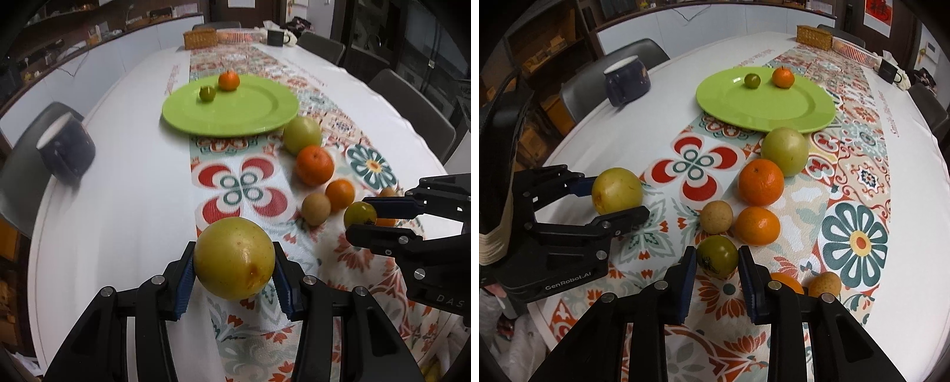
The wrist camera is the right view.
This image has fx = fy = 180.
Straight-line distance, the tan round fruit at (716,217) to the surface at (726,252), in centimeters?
3.8 centimeters
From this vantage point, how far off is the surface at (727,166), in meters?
0.193 meters
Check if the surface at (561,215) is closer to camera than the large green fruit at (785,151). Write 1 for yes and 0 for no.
0
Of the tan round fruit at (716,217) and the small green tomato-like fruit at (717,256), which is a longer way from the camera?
The tan round fruit
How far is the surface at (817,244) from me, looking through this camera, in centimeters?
14.3 centimeters
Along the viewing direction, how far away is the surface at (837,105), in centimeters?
24.4 centimeters
